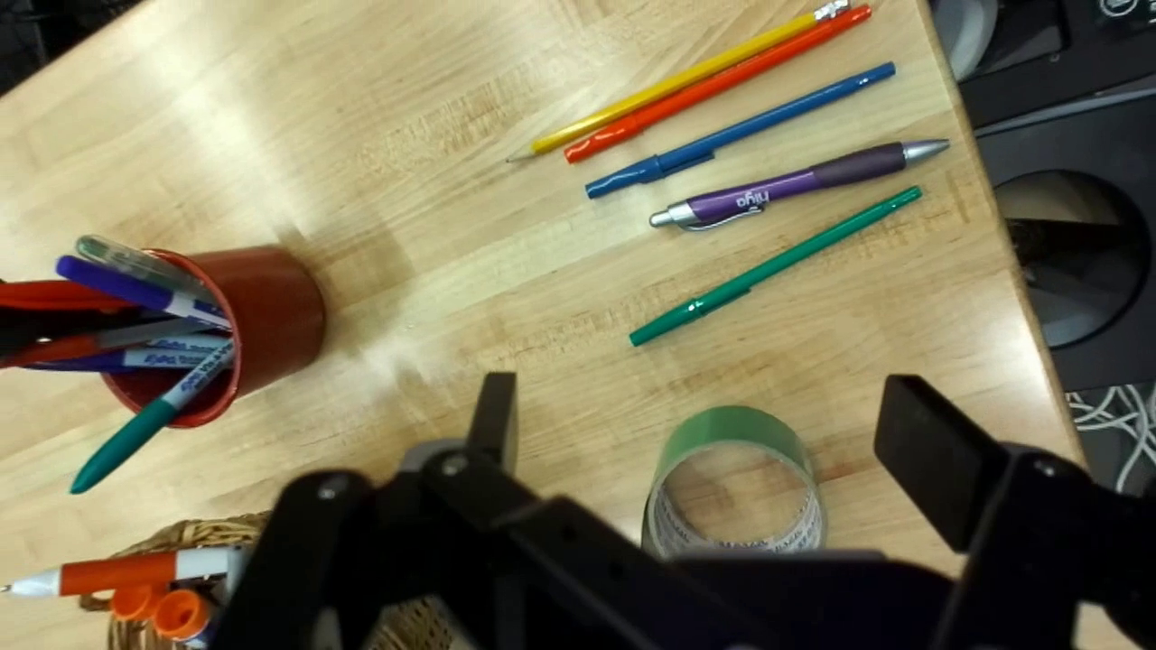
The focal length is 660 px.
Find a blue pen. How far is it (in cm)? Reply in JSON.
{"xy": [741, 132], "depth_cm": 31.6}
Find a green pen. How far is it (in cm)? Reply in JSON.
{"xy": [777, 264], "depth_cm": 32.4}
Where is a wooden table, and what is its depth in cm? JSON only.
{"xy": [434, 244], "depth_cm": 37.0}
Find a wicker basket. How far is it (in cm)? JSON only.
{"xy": [199, 531], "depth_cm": 30.1}
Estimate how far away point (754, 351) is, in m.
0.34
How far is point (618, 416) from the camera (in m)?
0.37
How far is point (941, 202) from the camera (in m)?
0.31
